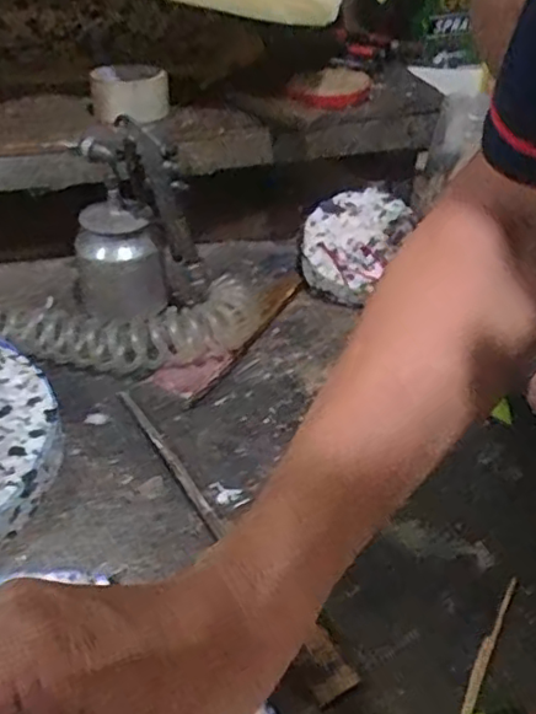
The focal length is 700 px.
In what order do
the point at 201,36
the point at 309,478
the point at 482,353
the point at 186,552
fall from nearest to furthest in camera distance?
the point at 309,478, the point at 482,353, the point at 186,552, the point at 201,36

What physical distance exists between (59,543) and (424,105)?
2.215 ft

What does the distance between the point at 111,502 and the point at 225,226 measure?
0.485m

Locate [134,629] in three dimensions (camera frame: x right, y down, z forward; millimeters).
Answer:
(-39, 80, 203)

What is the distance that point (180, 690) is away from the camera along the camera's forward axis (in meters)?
0.198

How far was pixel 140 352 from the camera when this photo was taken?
2.491ft

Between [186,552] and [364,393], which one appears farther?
[186,552]

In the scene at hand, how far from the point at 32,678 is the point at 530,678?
0.427 metres

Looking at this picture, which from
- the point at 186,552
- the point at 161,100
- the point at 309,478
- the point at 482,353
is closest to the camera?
the point at 309,478

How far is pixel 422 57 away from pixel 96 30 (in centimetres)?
48.4

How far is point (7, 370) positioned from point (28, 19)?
1.574 feet

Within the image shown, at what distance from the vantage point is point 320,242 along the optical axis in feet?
2.862

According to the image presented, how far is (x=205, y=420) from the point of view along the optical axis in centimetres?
70.4

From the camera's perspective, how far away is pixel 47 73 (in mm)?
945

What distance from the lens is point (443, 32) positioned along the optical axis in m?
1.077

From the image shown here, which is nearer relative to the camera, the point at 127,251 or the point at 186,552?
the point at 186,552

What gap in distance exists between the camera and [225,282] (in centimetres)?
77.1

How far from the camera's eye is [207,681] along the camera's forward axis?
202 millimetres

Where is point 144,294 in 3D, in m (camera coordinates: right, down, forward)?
(-0.142, -0.072, 0.802)

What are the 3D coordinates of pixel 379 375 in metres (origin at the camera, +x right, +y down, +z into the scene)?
(0.045, 0.008, 0.285)

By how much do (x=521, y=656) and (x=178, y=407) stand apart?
383mm

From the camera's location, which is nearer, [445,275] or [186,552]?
[445,275]

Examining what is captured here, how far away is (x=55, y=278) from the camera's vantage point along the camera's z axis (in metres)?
0.925
